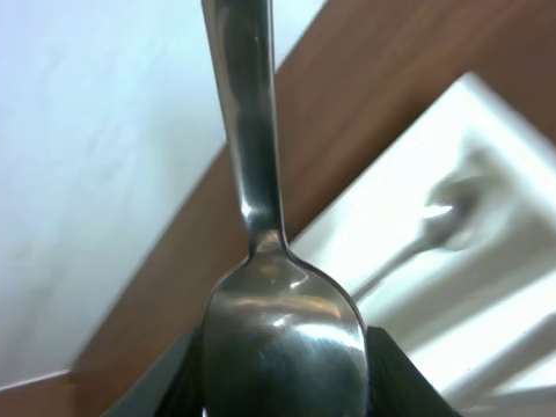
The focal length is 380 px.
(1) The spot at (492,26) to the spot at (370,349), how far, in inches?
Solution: That's roughly 10.5 in.
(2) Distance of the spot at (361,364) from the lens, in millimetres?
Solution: 79 mm from the camera.
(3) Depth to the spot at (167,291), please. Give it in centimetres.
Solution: Somewhere near 59.4 cm.
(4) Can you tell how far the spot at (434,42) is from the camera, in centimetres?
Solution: That's 28.3 cm.
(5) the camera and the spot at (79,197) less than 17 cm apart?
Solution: Nope
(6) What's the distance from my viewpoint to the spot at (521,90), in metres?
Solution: The camera is 0.243 m from the spot at (521,90).
